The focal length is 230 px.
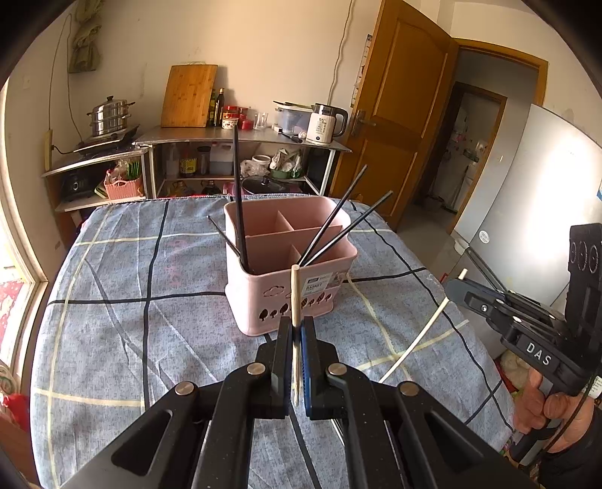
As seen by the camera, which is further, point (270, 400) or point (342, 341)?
point (342, 341)

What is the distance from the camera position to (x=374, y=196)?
1.69 metres

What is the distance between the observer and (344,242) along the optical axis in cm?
30.3

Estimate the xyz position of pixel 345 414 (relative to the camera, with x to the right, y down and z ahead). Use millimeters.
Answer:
(15, 50, 63)

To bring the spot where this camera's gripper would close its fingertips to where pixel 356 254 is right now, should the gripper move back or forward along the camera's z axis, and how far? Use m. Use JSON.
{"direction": "forward", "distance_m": 0.151}

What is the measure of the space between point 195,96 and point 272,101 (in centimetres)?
52.5

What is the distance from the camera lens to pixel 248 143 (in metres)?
1.44

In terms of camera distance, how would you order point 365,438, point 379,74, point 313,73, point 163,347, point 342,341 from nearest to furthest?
point 365,438 < point 163,347 < point 342,341 < point 379,74 < point 313,73

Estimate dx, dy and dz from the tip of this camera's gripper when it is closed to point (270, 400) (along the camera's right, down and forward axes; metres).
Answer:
(-0.009, 0.013, -0.061)

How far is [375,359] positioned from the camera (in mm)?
289

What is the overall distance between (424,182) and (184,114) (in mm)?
3014

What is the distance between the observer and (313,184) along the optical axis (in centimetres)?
152.2

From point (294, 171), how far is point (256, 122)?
445 mm

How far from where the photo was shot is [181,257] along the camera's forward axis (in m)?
0.36

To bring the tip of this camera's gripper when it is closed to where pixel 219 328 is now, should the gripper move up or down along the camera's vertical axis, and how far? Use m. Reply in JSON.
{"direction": "down", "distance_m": 0.051}

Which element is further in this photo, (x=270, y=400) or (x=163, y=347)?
(x=163, y=347)

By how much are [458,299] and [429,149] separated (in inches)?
74.68

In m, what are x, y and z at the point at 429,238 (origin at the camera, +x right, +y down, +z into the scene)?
(1.463, -0.274, 2.268)

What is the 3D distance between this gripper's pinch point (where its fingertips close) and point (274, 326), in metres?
0.18

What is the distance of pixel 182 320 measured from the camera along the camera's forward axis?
0.28m

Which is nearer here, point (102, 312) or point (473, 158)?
point (102, 312)

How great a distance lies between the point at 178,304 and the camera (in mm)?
292

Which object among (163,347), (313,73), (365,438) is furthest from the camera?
(313,73)

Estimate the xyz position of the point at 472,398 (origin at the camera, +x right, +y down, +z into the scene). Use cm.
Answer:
(28.1, 21.8, 24.3)

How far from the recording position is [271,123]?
138.9 cm

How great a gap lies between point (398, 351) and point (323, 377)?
0.28m

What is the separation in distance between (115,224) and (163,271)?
0.713ft
